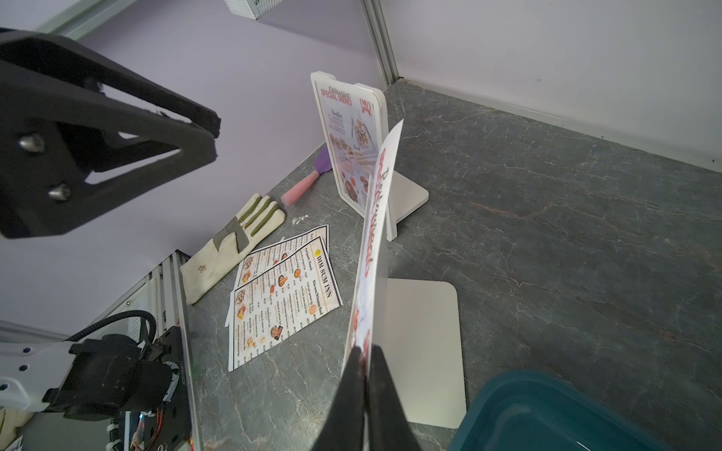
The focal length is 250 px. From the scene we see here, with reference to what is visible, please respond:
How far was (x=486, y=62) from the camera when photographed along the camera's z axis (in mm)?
460

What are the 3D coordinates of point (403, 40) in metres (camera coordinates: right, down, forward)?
(0.096, -0.395, 0.600)

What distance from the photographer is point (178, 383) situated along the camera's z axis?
1.354 ft

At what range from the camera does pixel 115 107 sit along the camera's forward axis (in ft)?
0.338

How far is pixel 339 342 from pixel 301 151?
0.475 metres

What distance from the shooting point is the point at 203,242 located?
64.9 cm

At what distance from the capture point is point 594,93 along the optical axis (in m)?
0.359

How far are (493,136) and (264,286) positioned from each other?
1.588 feet

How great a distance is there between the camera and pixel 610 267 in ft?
0.937

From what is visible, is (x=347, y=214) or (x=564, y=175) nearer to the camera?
(x=564, y=175)

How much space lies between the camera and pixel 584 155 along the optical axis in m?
0.369

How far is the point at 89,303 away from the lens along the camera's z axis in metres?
0.572

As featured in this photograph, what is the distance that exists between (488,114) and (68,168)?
0.553 metres

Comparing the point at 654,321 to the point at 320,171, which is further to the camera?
the point at 320,171

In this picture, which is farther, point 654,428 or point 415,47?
point 415,47

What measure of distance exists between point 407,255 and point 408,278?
3.5cm

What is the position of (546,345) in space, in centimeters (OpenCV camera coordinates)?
(19.7, 12.7, 27.1)
